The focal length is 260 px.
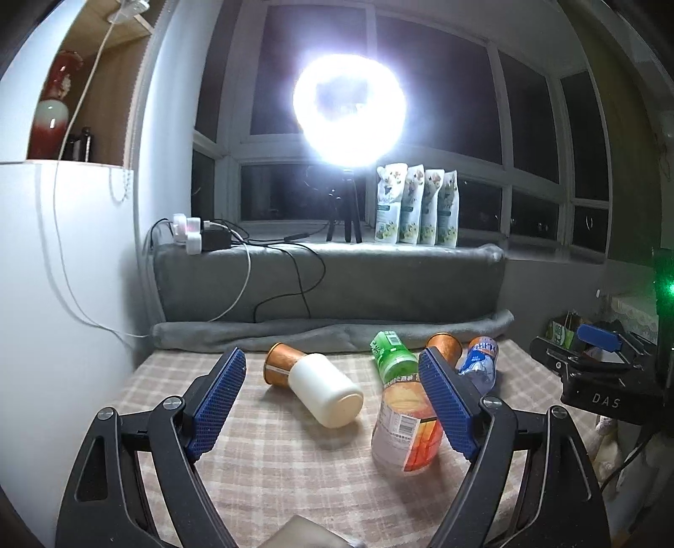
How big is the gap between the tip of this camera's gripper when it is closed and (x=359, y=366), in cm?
34.5

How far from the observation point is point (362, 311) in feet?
1.733

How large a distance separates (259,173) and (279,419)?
44.94 inches

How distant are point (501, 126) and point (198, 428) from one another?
184.7 cm

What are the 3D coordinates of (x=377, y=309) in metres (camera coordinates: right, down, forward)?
(0.092, 0.060, 0.530)

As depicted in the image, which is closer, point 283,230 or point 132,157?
point 132,157

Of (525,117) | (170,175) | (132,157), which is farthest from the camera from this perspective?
(525,117)

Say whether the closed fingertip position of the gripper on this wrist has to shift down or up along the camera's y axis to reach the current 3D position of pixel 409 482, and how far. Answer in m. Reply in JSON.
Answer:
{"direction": "down", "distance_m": 0.187}

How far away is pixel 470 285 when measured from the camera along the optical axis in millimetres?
539

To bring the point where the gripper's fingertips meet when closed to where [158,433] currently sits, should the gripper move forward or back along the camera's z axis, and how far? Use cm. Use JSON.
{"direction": "back", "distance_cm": 7.6}

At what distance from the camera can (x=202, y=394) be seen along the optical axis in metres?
0.078

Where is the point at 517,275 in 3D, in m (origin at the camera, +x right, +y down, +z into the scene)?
(0.479, -0.014, 0.549)

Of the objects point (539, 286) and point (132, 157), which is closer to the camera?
point (132, 157)

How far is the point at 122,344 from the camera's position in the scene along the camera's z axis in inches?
15.21

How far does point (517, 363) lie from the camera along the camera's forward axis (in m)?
0.412

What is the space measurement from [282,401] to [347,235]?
0.400 metres

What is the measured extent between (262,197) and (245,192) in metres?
0.087

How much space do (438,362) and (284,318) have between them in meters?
0.447

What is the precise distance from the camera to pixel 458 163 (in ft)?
3.910

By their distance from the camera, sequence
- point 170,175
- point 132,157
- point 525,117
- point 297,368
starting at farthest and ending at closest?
point 525,117
point 170,175
point 132,157
point 297,368

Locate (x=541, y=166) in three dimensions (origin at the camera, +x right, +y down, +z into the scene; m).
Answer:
(1.429, -0.780, 1.214)

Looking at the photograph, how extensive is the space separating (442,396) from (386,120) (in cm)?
61.3

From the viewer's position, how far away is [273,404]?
0.344 metres

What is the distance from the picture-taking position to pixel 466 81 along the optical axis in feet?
3.517

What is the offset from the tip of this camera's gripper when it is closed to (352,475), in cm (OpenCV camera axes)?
(2.3, 18.2, 9.8)

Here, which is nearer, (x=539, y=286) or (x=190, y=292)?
(x=190, y=292)

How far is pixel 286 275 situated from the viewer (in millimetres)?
494
